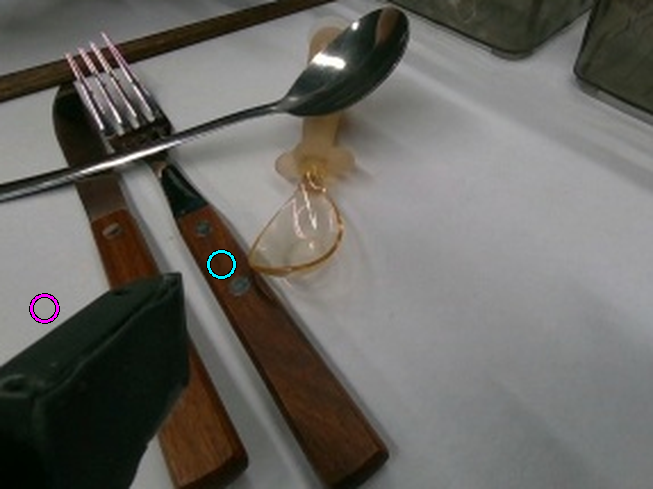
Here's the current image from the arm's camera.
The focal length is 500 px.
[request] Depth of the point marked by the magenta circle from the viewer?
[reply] around 15.8cm
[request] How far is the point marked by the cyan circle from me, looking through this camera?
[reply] around 14.9cm
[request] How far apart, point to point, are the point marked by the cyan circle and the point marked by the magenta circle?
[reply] around 5.7cm
